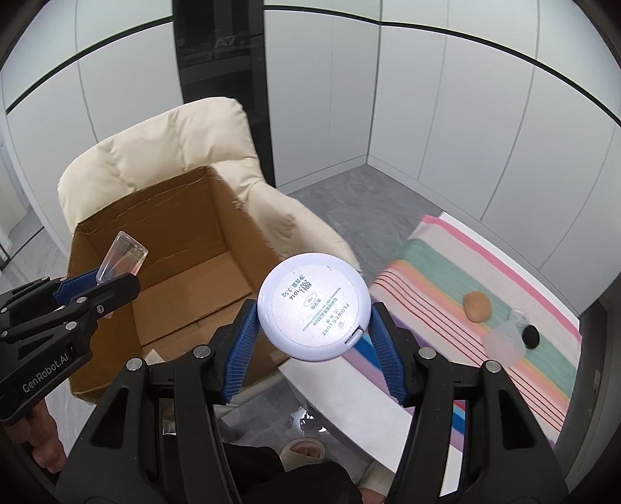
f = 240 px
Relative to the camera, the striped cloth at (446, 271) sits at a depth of 16.9 inches.
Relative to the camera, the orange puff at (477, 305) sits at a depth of 14.0 inches.
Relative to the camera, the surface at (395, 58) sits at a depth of 39.6 inches.
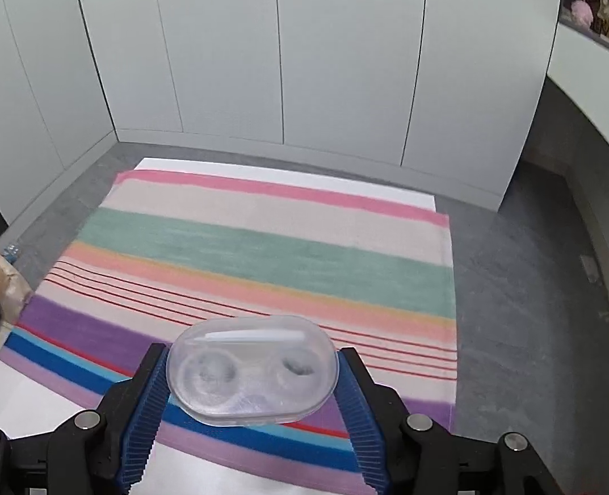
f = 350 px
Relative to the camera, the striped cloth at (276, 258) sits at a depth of 18.0 inches.
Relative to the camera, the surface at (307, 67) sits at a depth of 43.6 inches.
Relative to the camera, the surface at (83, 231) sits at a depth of 18.7 inches.
